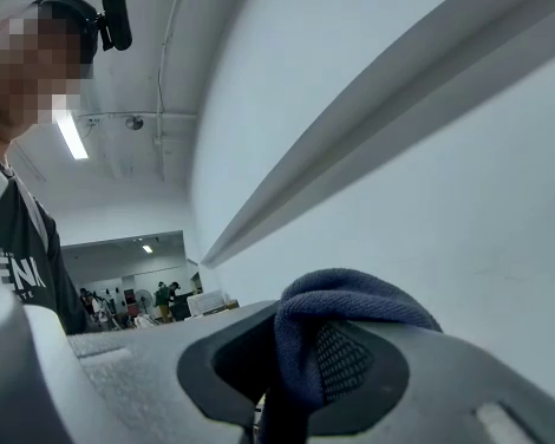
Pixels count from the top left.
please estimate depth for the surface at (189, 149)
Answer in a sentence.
The estimated depth of the surface at (189, 149) from the camera is 2.490 m.

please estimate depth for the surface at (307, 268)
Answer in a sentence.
The estimated depth of the surface at (307, 268) from the camera is 0.803 m.

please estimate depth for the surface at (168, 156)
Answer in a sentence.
The estimated depth of the surface at (168, 156) from the camera is 2.510 m.

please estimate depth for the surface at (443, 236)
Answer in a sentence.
The estimated depth of the surface at (443, 236) from the camera is 0.327 m.

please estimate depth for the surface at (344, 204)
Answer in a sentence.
The estimated depth of the surface at (344, 204) from the camera is 0.581 m.

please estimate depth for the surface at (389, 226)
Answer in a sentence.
The estimated depth of the surface at (389, 226) from the camera is 0.453 m.

